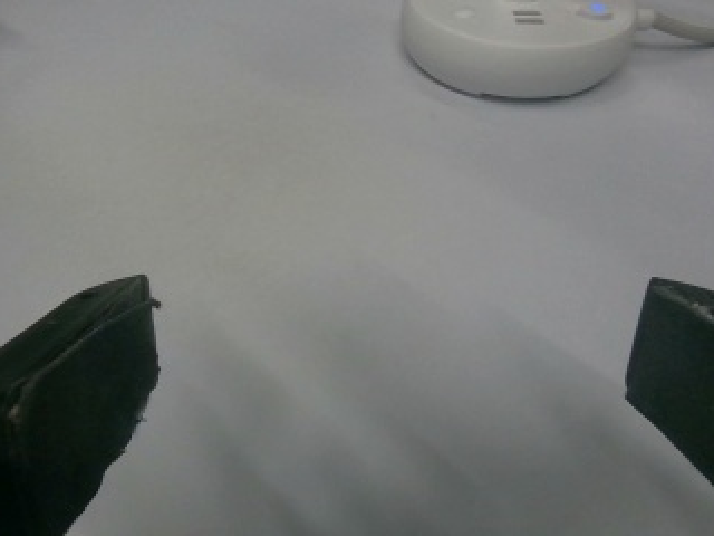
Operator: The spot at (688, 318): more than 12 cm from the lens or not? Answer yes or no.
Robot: No.
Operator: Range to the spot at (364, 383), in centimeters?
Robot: 15
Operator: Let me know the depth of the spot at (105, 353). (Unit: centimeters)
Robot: 6
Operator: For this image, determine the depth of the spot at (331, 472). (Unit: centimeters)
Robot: 13
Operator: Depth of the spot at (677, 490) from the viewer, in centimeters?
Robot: 13
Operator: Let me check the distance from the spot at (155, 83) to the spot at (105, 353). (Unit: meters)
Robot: 0.23
